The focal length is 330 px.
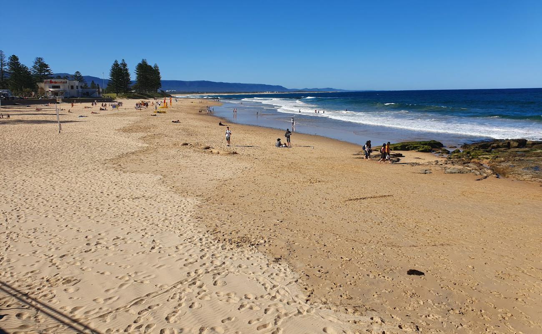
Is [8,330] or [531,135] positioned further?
[531,135]

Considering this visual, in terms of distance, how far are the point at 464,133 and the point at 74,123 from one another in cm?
3298

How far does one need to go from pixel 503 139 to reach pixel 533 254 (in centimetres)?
2058

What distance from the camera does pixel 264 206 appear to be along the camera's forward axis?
9875mm

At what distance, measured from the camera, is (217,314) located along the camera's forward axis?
500 cm

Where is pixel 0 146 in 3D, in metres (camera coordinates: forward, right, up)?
(16.72, -13.60, 1.02)

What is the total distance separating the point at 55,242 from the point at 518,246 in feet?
33.2

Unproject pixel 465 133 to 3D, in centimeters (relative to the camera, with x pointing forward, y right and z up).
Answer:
(2775, 1624, 277)

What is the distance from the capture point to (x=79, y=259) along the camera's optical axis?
6371mm

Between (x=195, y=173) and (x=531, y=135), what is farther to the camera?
(x=531, y=135)

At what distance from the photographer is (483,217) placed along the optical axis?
9266 millimetres

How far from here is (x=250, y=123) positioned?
37.4m

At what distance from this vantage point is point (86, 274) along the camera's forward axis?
5887 millimetres

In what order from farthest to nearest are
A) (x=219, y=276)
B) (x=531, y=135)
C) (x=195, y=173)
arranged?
(x=531, y=135)
(x=195, y=173)
(x=219, y=276)

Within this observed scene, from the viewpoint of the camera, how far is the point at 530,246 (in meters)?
7.47

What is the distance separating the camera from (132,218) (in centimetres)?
843

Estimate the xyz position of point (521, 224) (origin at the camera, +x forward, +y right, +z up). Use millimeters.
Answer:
(8812, 6651, -1520)

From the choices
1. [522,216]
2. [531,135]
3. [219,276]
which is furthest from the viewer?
[531,135]

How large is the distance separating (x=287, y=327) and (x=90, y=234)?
509 cm

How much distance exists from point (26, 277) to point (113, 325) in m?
2.25

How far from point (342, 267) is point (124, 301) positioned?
392cm

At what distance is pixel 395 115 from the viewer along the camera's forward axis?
1793 inches

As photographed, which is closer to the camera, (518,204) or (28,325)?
(28,325)
